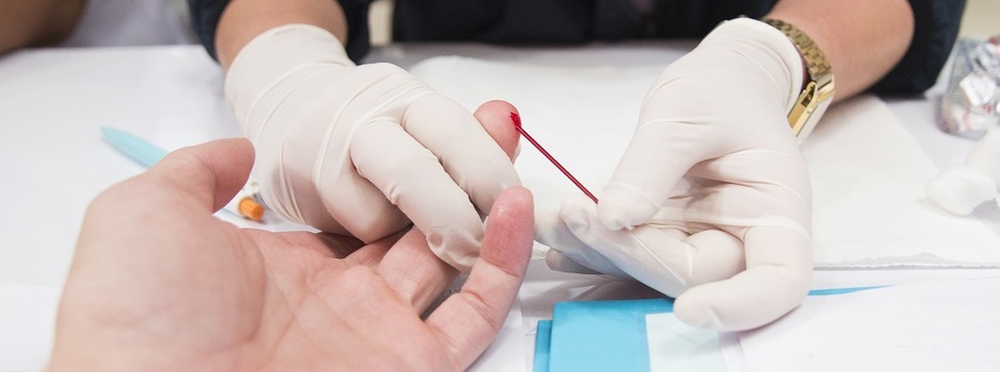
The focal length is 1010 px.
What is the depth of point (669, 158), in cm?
51.4
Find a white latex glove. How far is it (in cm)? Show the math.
Pixel: (706, 187)
Edges: (666, 293), (766, 26)
Span in the image = √((766 - 666)² + (293 - 26)²) = 285 px
Real span ≈ 14.8 cm
Depth = focal length · real span / span in the image = 1010 · 14.8 / 285 = 52.4 cm
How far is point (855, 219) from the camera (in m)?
0.600
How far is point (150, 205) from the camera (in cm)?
46.4
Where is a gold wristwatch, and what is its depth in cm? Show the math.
Pixel: (814, 85)
Edges: (800, 30), (812, 131)
Span in the image = √((812 - 800)² + (131 - 30)²) = 102 px
Real span ≈ 6.5 cm
Depth = focal length · real span / span in the image = 1010 · 6.5 / 102 = 64.4 cm
